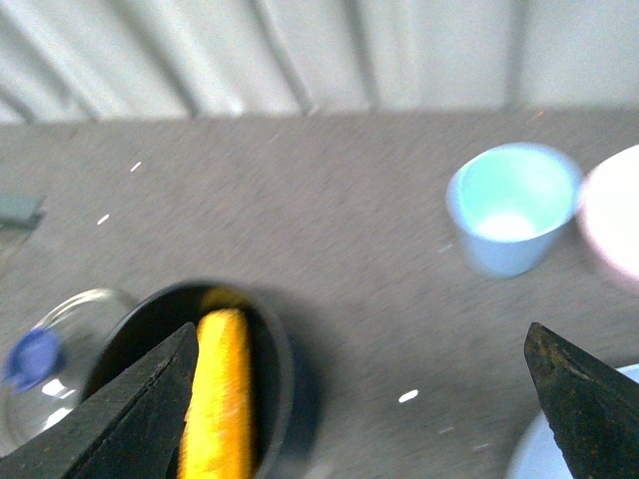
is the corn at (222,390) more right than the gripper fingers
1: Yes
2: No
2
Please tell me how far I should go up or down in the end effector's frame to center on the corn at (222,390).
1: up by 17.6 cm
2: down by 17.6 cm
2
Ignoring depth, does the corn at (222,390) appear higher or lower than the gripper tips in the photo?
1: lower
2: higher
1
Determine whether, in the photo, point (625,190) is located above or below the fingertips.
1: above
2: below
1
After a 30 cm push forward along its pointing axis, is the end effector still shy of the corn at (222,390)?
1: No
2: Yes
1
